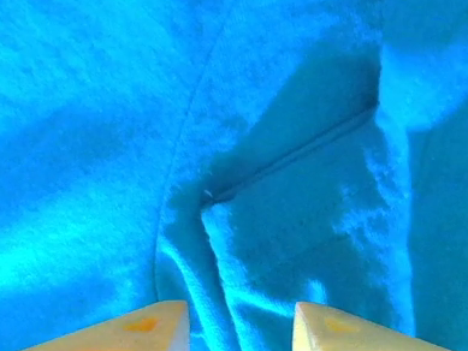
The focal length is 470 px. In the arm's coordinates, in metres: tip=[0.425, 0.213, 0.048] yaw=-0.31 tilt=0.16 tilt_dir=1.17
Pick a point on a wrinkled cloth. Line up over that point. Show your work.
Wrinkled cloth: at (250, 91)
Spot straight below the gripper: (240, 255)
Error right in the image ≈ 0.001 m
Error up in the image ≈ 0.041 m
Image right, in the arm's axes = (cos(yaw), sin(yaw)) = (cos(-0.31), sin(-0.31)) = (0.952, -0.305)
Image up, in the arm's axes = (-sin(yaw), cos(yaw)) = (0.305, 0.952)
Move = error right × image right + error up × image up = 0.001 × (0.952, -0.305) + 0.041 × (0.305, 0.952) = (0.013, 0.039) m
Goal = tip + move = (0.425, 0.213) + (0.013, 0.039) = (0.438, 0.252) m
Distance to move = √(0.013² + 0.039²) = 0.041 m
Lined up already (within 0.02 m)? 0.041 ≥ 0.02, so no
